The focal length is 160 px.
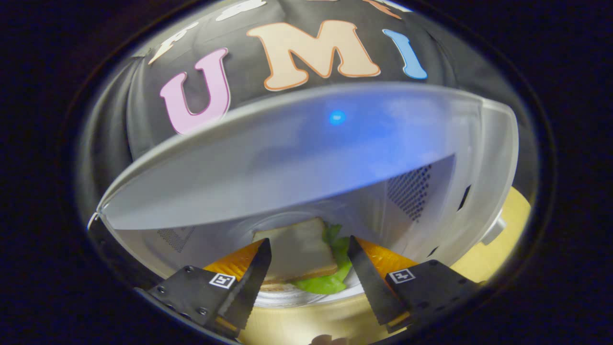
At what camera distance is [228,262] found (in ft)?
0.29

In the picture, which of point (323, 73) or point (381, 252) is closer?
point (381, 252)

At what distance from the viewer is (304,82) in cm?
34.1

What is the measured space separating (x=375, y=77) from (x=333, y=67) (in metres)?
0.14

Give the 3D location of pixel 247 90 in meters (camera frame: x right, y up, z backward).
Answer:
(-0.163, 0.265, -0.336)

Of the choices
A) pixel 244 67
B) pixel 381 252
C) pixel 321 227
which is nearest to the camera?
pixel 381 252

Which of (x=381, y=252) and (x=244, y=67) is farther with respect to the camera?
(x=244, y=67)

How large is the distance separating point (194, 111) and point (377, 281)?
1.819 feet

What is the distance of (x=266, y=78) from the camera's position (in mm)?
327

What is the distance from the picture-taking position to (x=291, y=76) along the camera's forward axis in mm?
331

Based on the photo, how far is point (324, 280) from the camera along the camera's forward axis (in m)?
0.15

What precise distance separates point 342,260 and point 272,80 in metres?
0.47

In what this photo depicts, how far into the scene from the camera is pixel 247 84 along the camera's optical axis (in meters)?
0.33

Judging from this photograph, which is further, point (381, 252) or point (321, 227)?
point (321, 227)

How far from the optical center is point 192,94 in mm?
303

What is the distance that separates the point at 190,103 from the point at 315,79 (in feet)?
1.26

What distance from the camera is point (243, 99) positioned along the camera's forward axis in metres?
0.34

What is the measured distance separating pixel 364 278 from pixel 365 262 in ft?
0.06

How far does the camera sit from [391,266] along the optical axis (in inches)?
3.13

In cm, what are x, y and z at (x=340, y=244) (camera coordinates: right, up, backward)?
(4.5, -10.4, -18.3)

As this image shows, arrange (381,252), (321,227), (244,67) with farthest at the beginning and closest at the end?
1. (244,67)
2. (321,227)
3. (381,252)

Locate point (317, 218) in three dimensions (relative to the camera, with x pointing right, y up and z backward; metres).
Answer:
(0.016, -0.078, -0.240)

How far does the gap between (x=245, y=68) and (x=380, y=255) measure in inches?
20.56
